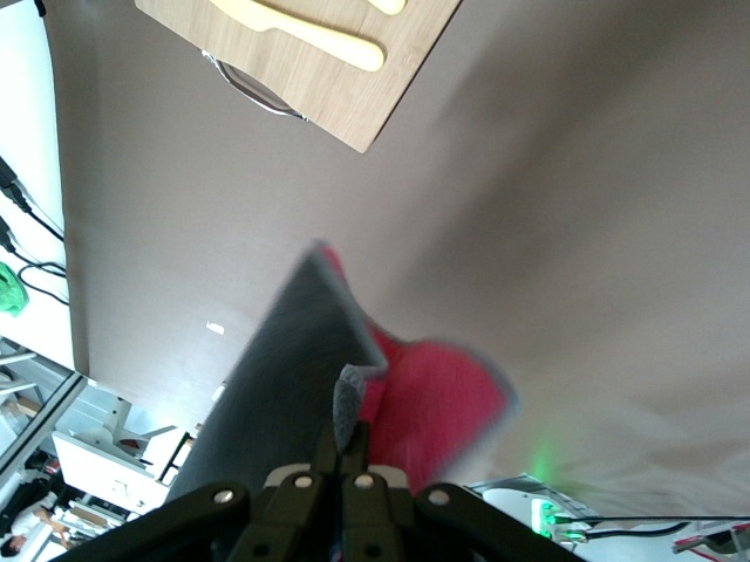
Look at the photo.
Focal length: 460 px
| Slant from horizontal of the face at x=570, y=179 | 0° |
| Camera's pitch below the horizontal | 40° |
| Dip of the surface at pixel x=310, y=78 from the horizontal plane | 3° |
